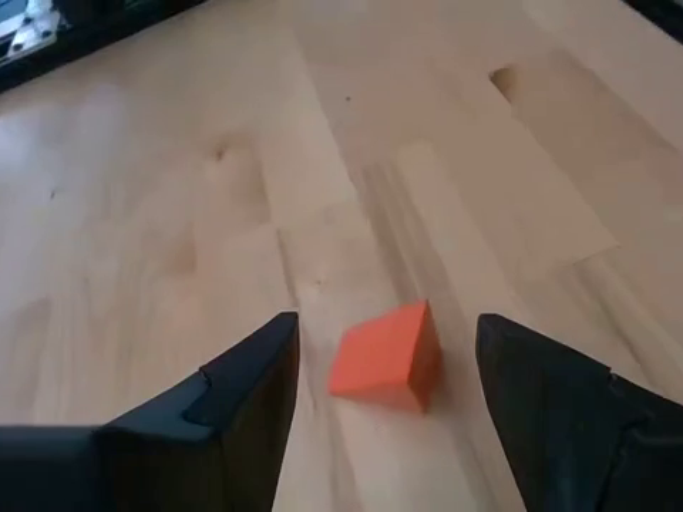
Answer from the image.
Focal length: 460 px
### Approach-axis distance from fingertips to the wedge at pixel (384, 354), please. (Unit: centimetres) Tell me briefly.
About 4.0 centimeters, forward only.

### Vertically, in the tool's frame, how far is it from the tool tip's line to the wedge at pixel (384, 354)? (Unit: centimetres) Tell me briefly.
Go 2.8 centimeters down.

